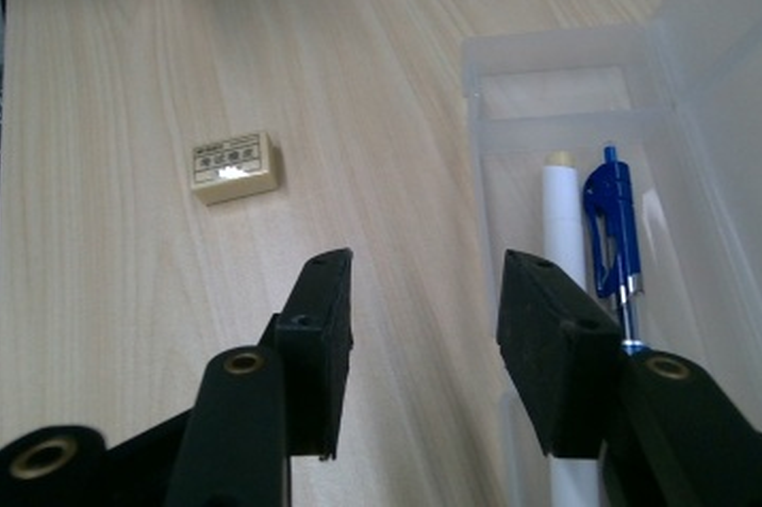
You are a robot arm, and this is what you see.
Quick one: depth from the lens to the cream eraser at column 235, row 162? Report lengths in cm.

18.2 cm

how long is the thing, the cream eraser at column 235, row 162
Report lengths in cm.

3.4 cm

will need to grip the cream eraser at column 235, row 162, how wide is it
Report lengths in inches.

0.9 in

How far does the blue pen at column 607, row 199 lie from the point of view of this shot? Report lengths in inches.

6.4 in

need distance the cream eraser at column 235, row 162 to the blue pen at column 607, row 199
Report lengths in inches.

5.5 in

